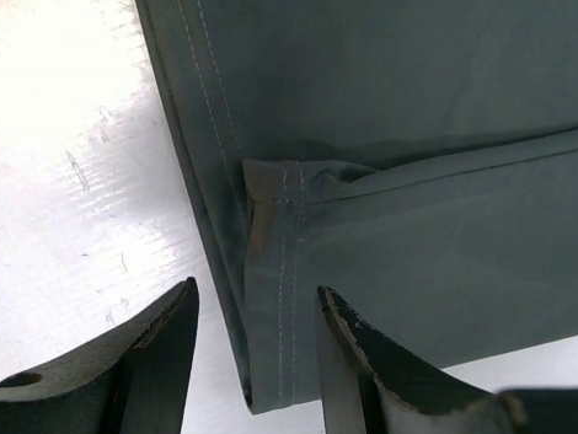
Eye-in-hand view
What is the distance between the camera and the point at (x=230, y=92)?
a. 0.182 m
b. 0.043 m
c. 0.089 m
a
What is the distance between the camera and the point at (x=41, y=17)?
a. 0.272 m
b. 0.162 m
b
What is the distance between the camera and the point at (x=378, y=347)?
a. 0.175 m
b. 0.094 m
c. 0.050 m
b
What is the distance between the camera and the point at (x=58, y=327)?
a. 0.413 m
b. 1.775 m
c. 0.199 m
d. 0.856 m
c
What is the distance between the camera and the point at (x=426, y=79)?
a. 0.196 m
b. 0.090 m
a
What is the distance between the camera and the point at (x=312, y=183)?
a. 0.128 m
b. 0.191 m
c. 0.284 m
b
